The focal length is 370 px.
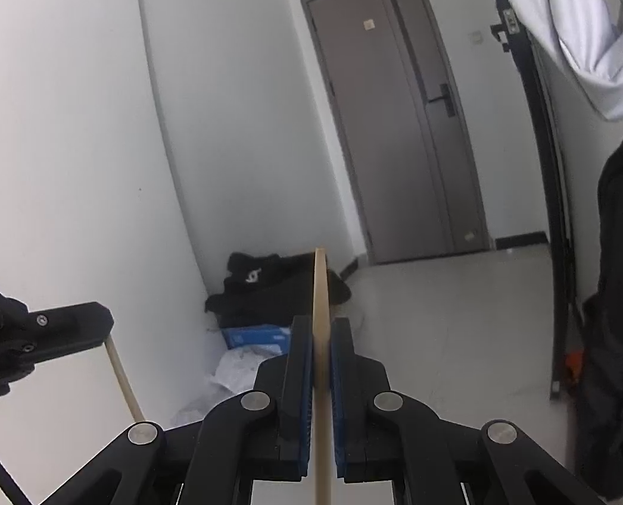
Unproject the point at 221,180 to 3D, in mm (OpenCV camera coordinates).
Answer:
(-371, -293, 1456)

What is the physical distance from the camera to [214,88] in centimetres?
145.0

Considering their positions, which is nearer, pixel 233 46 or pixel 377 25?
pixel 233 46

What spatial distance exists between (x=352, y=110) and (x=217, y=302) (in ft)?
5.328

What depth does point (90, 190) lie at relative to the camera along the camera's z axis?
0.918m

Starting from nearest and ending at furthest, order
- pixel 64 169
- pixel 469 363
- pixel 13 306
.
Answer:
pixel 13 306 → pixel 64 169 → pixel 469 363

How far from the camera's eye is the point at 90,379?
2.776ft

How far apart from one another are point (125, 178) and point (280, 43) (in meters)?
1.459

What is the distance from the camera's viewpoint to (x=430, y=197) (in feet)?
7.290

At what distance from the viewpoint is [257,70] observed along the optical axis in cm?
174.7

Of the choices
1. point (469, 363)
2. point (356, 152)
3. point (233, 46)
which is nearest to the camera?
point (469, 363)

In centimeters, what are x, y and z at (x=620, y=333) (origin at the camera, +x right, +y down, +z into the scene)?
(27.8, 7.8, 23.9)

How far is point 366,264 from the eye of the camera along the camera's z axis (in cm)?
253.3

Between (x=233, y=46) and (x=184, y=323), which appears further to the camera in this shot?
(x=233, y=46)

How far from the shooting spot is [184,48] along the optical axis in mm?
1296

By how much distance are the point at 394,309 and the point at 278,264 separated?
2.259 ft

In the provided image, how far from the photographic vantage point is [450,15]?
1756 millimetres

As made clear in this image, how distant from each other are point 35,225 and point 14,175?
14.6 cm

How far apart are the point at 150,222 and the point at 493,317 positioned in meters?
1.349

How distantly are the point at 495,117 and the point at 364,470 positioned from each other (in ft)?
7.379

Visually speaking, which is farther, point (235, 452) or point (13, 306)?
point (13, 306)

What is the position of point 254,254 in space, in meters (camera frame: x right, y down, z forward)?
(-0.249, 0.012, 1.597)

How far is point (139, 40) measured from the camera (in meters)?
1.071
